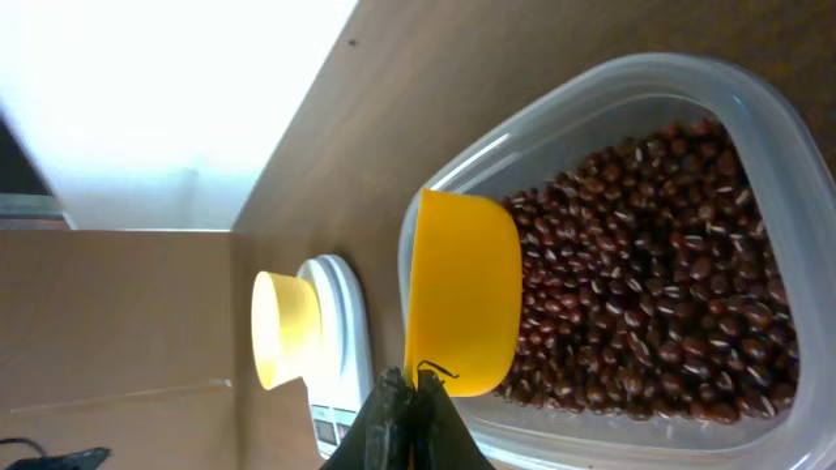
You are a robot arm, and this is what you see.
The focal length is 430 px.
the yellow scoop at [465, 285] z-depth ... 11.0 cm
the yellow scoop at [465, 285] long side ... 5.7 cm
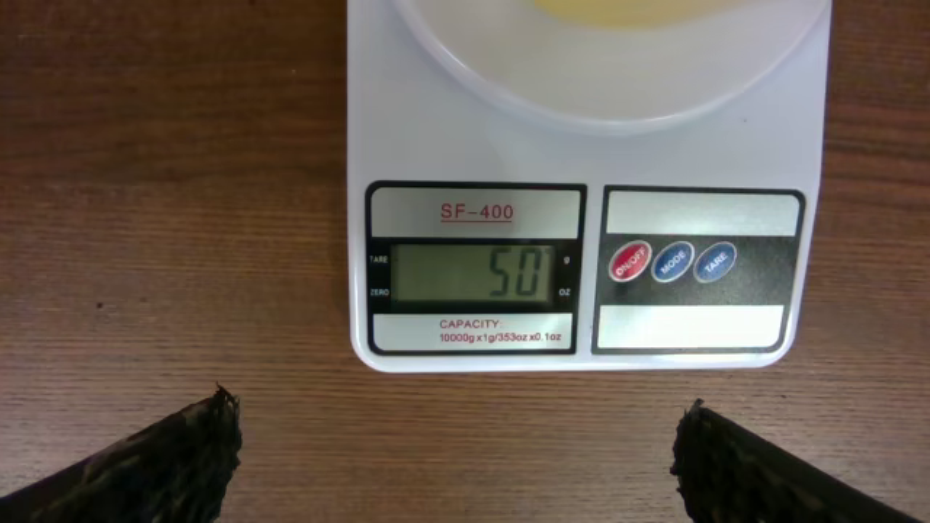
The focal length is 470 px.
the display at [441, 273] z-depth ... 15.1 cm
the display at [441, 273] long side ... 5.1 cm
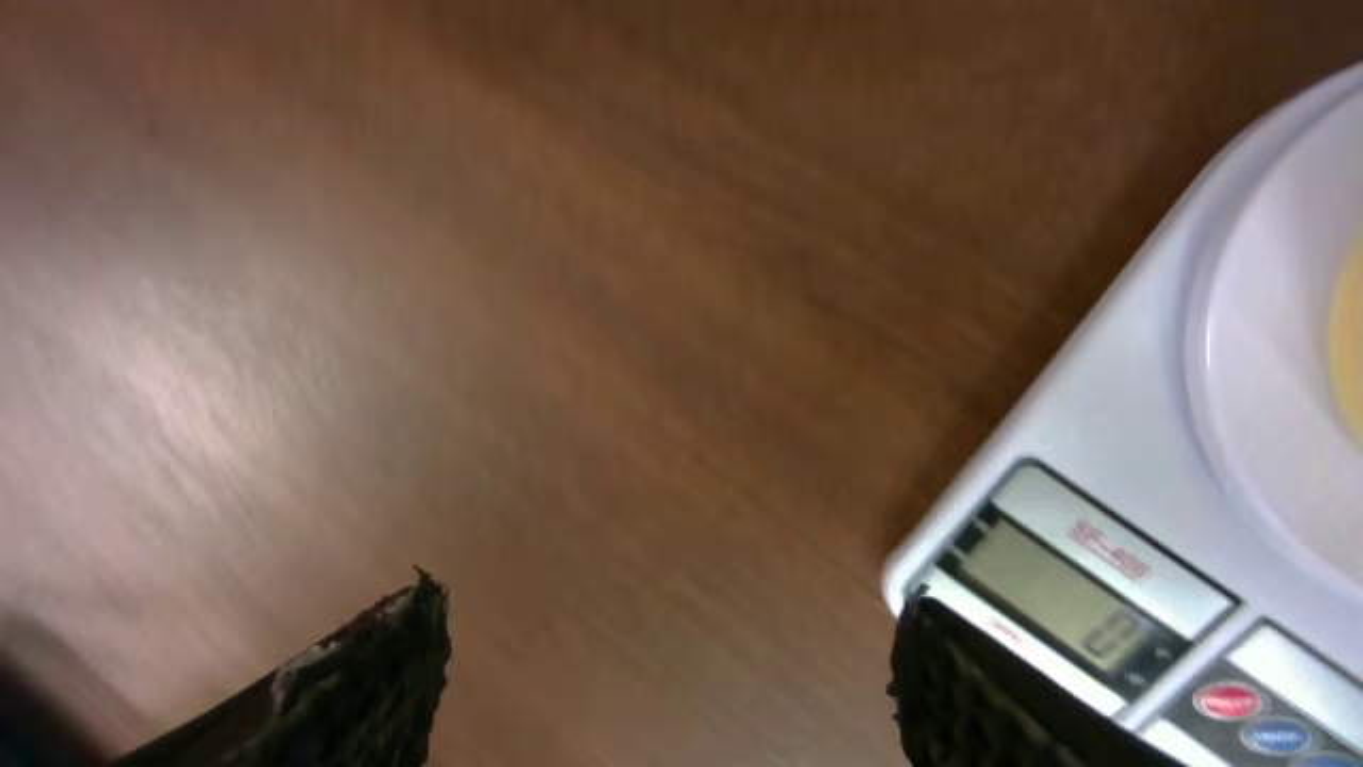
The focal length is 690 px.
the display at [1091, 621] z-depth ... 19.2 cm
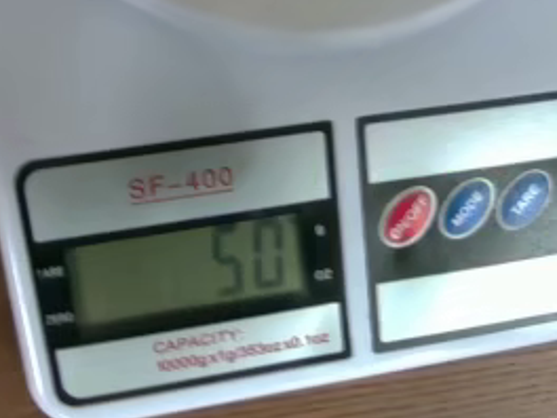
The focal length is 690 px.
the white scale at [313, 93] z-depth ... 14.9 cm
